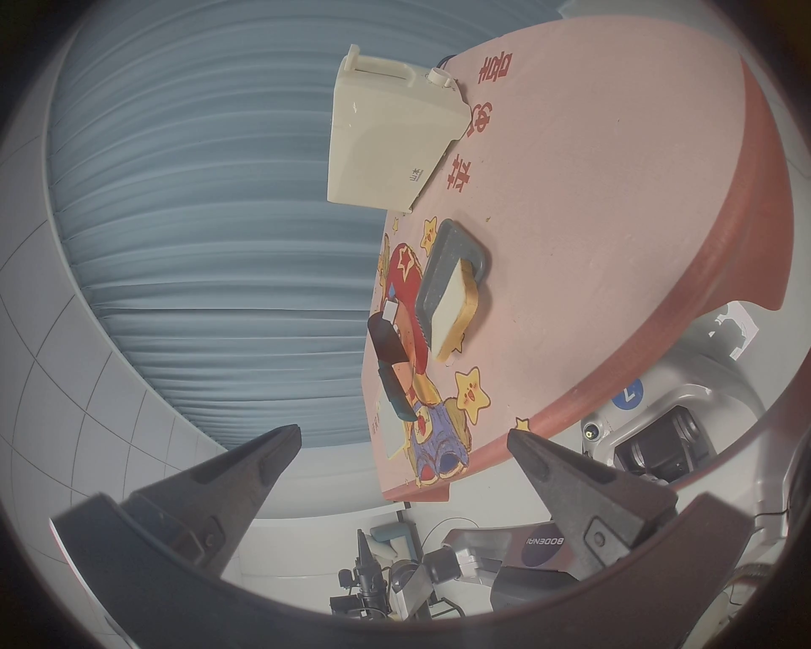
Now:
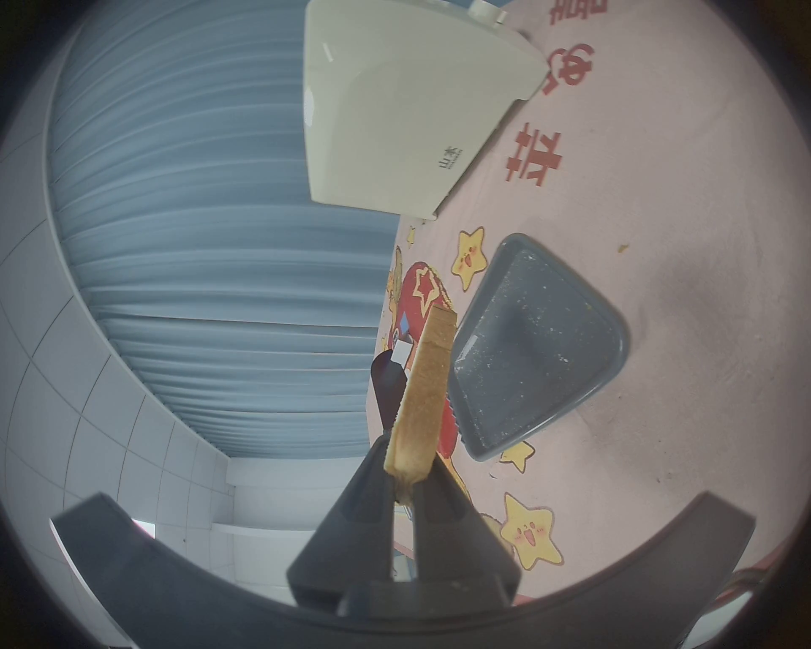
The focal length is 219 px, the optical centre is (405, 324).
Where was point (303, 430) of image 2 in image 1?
[300, 416]
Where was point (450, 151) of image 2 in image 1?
[416, 171]
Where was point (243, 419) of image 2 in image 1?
[241, 408]
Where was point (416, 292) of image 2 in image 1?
[399, 265]
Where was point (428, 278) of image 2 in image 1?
[407, 253]
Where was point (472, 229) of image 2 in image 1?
[431, 218]
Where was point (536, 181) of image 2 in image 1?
[459, 190]
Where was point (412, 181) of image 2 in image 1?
[394, 189]
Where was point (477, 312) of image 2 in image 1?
[432, 267]
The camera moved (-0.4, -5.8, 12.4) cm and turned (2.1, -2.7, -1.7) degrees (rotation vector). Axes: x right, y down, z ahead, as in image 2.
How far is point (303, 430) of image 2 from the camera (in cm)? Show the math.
Match in image 1: (300, 416)
Lens distortion: too large to triangulate
Depth by eye ≈ 211.5 cm
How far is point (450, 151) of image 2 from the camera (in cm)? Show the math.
Match in image 1: (416, 171)
Lens distortion: too large to triangulate
Depth by eye ≈ 15.7 cm
